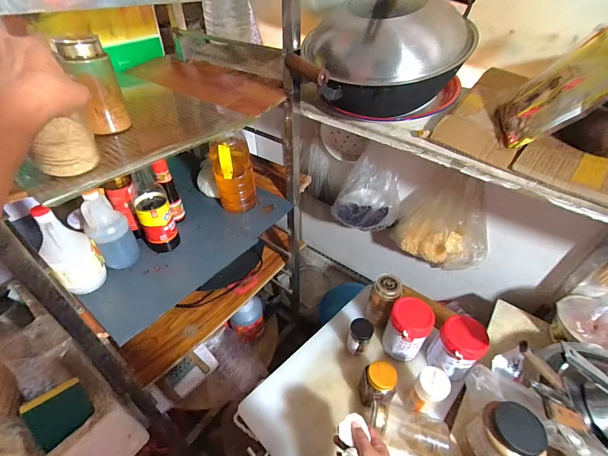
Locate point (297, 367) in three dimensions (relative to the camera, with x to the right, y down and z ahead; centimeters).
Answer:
(-1.7, 34.9, 76.4)

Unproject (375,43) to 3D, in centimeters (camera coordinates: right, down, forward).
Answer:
(14.3, -36.9, 61.4)

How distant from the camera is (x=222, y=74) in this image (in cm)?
90.3

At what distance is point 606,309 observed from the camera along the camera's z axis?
2.316ft

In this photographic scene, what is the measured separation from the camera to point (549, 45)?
0.710 meters

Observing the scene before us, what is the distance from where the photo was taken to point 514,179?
587mm

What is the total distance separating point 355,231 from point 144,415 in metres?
1.010

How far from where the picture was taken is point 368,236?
135.0 cm

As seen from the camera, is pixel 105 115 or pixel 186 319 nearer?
pixel 105 115

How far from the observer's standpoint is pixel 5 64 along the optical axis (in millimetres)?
296

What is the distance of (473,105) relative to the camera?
27.29 inches

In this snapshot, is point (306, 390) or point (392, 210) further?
point (392, 210)

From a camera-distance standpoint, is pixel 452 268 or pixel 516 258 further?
pixel 452 268

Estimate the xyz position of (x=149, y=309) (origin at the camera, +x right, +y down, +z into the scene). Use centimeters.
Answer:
(-34.0, 17.9, 67.4)

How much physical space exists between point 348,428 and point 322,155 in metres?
0.860

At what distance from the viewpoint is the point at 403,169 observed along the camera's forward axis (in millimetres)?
947

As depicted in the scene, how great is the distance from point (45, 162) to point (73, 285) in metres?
0.336

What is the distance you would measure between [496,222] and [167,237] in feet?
2.982

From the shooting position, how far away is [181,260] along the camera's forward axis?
2.575 feet

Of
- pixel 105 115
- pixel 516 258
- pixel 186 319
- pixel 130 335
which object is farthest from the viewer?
pixel 186 319

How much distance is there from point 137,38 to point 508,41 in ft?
3.356

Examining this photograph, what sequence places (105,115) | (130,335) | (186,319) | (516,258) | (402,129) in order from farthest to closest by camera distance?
(186,319) → (516,258) → (402,129) → (130,335) → (105,115)

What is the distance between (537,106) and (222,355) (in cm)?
120.6
